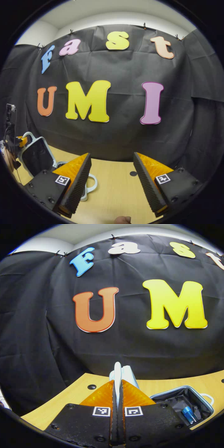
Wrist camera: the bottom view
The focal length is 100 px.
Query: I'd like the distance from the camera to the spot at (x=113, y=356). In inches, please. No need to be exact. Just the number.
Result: 21
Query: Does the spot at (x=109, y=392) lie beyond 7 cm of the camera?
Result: yes
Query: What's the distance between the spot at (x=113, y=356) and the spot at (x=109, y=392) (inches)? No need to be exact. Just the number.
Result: 18
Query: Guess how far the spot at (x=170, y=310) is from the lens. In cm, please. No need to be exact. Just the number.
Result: 39
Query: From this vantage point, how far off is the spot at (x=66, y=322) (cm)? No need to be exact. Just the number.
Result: 60
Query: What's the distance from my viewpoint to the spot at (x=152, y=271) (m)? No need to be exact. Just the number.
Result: 0.39
